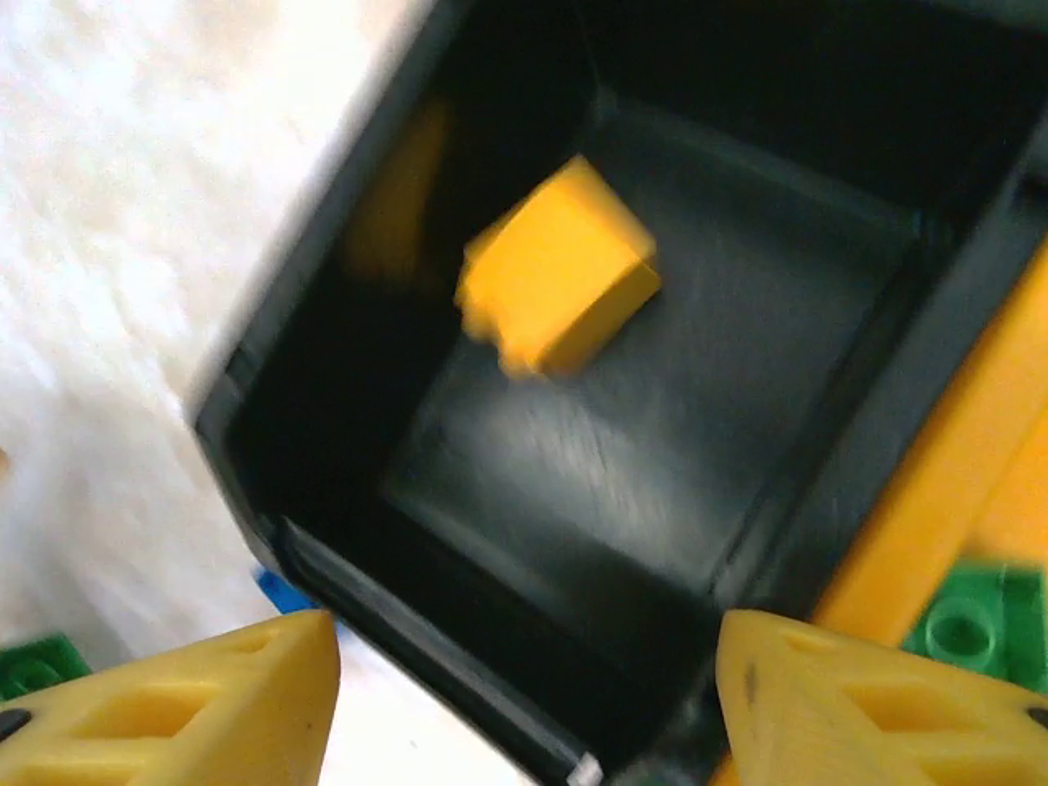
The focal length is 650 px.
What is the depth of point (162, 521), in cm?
22.9
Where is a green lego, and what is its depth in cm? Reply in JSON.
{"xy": [980, 626], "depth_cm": 13.7}
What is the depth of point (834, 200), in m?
0.174
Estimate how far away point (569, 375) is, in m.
0.191
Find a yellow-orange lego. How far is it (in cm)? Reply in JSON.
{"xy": [559, 274], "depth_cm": 15.7}
